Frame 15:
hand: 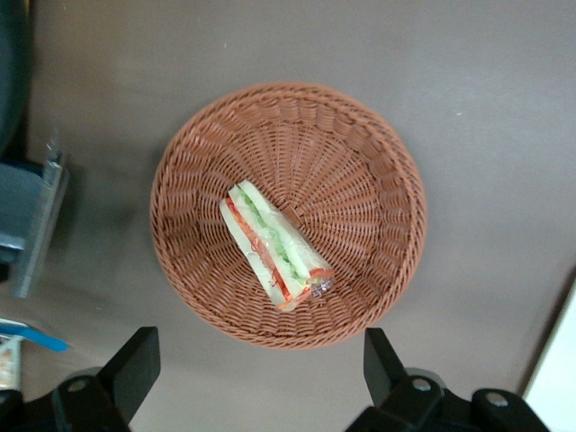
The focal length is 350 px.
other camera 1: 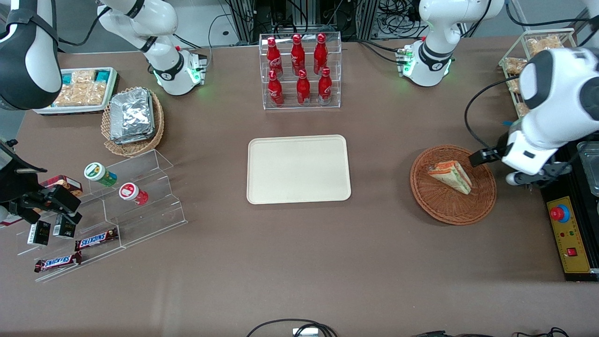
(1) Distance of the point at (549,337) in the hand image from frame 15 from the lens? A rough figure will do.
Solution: Approximately 17 in.
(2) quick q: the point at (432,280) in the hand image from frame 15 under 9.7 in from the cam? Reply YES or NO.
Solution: NO.
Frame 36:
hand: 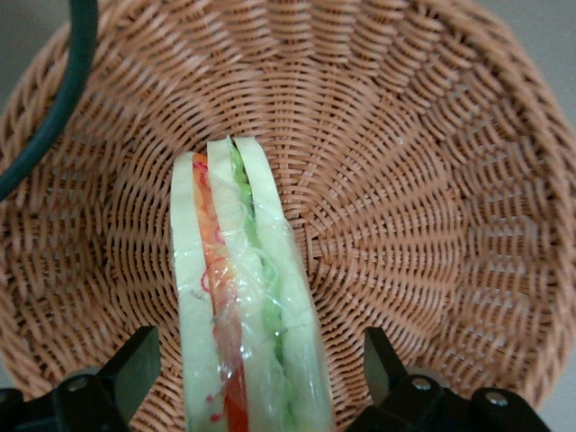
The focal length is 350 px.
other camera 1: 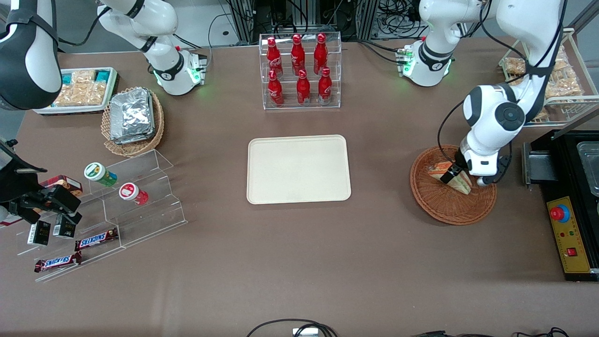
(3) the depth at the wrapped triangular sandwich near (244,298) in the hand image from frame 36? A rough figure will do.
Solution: Approximately 5 in.
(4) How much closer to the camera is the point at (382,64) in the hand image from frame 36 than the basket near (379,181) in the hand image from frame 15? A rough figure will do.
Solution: 8 in.
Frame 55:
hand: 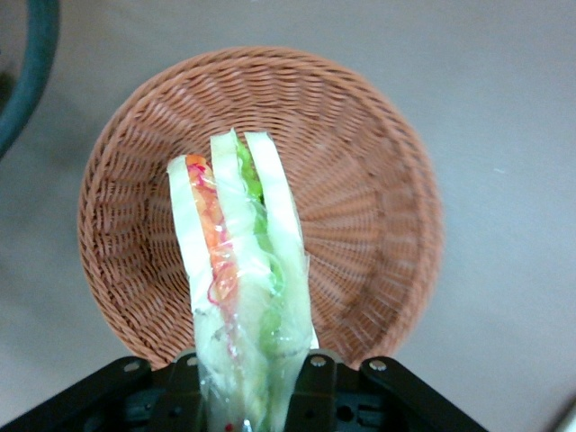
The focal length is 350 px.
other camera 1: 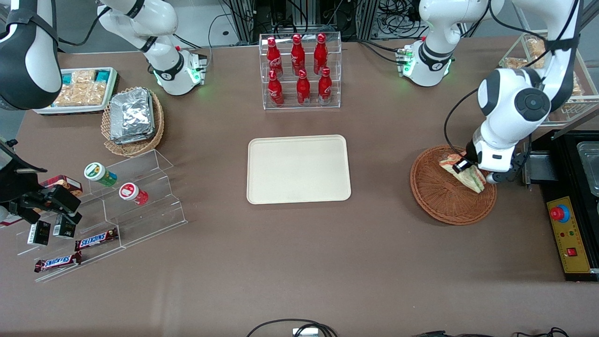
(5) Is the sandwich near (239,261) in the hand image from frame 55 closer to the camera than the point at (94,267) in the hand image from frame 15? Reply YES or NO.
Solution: YES.
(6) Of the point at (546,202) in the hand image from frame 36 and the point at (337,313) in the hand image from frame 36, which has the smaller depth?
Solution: The point at (546,202) in the hand image from frame 36.
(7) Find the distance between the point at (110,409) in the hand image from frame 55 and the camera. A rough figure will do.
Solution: Approximately 4 in.
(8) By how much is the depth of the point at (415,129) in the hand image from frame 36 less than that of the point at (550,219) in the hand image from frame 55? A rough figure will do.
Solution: 5 in.
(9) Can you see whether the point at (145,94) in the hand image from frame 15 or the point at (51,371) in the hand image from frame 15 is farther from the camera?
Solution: The point at (51,371) in the hand image from frame 15.
